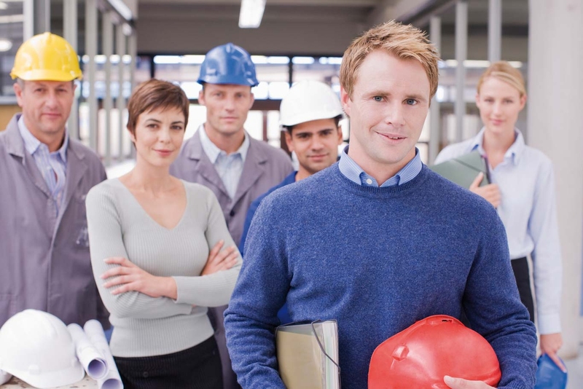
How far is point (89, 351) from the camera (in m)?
1.782
